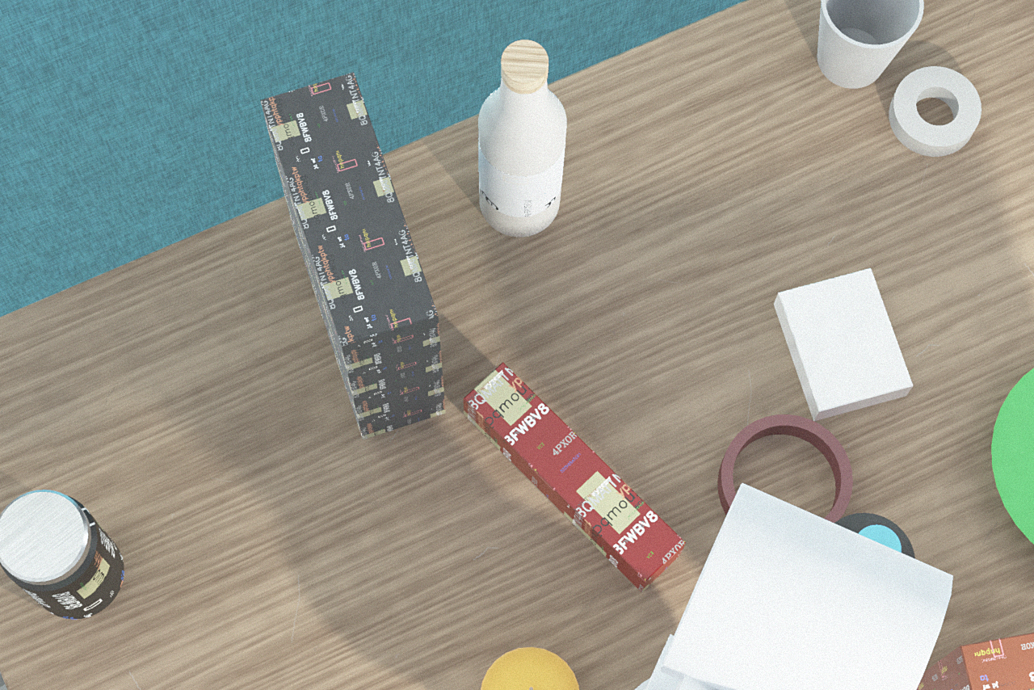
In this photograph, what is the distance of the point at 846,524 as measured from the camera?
51.57 inches

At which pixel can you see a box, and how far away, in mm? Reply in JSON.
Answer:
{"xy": [842, 344], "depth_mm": 1425}

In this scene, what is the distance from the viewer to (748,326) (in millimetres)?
1456

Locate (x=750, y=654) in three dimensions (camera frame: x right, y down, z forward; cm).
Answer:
(11.2, 14.8, 96.0)

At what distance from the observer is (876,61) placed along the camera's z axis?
4.778 feet

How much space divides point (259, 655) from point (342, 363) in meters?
0.217

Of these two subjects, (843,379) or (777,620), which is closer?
(777,620)

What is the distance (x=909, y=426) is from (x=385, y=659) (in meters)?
0.408

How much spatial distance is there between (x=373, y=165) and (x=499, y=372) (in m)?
0.210

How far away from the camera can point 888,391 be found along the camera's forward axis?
1.415m

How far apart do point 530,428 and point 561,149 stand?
0.194 m

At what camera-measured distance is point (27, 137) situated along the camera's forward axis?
197.3 cm

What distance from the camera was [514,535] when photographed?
1406 millimetres

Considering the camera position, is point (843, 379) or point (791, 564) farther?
point (843, 379)

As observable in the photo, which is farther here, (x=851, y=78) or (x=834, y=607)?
(x=851, y=78)

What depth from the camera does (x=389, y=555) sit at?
1.401 metres

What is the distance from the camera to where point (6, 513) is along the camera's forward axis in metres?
1.277

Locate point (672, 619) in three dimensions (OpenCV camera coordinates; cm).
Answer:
(10.8, 19.1, 138.9)
